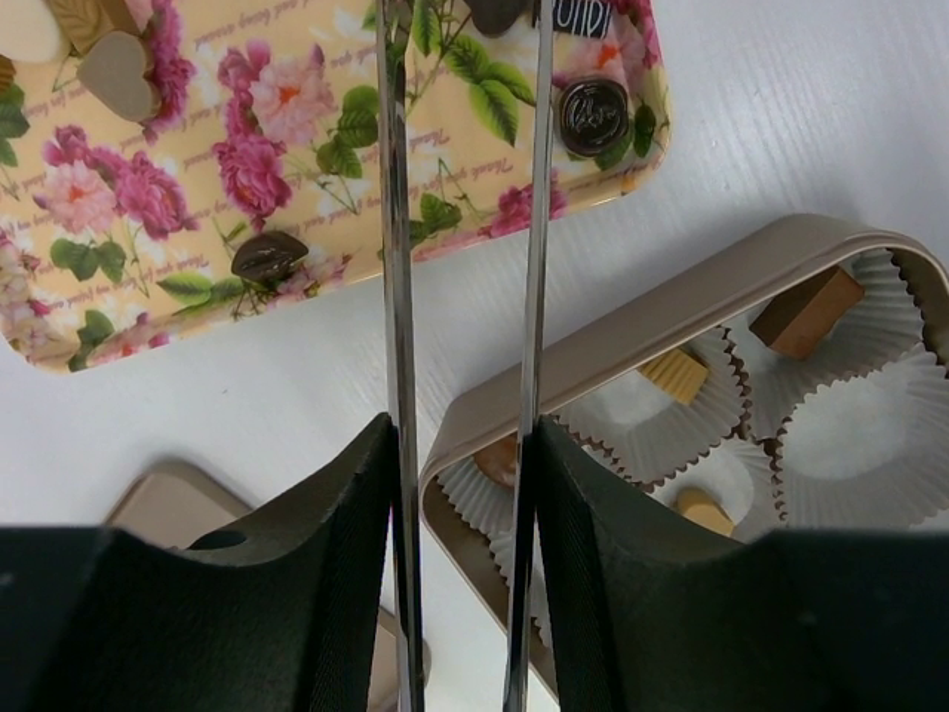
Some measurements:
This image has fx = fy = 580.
Turning the photo 90 degrees so its right edge becomes the bottom, would the white paper cup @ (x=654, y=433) be above or below the gripper?
Below.
Would it be wrong to say the gripper is to the right of the white paper cup in the wrist camera image?
Yes.
